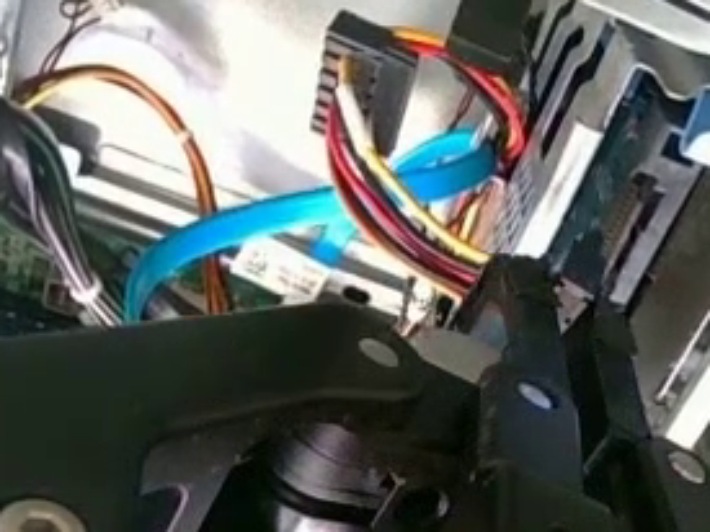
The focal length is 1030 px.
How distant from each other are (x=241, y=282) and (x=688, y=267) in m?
0.154

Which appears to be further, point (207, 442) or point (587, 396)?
point (587, 396)

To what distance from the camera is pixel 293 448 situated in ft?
0.354

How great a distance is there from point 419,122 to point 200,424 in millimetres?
226

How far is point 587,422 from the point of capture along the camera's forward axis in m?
0.131

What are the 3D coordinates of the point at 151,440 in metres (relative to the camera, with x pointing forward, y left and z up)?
(0.086, 0.017, -0.014)

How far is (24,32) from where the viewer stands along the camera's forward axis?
314 millimetres

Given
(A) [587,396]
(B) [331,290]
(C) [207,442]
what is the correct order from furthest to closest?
(B) [331,290] > (A) [587,396] > (C) [207,442]

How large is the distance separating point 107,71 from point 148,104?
23 mm

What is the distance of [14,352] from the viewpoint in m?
0.088

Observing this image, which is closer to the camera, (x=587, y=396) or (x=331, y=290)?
(x=587, y=396)

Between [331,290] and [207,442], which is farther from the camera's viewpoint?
[331,290]

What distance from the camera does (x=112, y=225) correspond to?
338 mm

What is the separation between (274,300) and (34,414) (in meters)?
0.208

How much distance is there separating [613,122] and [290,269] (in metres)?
0.130

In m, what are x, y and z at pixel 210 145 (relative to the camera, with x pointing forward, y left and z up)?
(0.329, 0.044, 0.036)

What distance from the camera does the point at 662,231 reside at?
6.44 inches

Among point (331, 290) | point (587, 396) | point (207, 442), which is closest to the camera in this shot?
point (207, 442)

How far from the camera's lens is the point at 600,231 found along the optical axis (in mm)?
170

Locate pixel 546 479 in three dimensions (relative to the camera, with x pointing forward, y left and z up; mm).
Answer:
(102, -20, -22)

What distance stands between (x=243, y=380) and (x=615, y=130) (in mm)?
94

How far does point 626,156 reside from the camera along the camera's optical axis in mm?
167

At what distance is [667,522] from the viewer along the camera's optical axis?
0.353ft
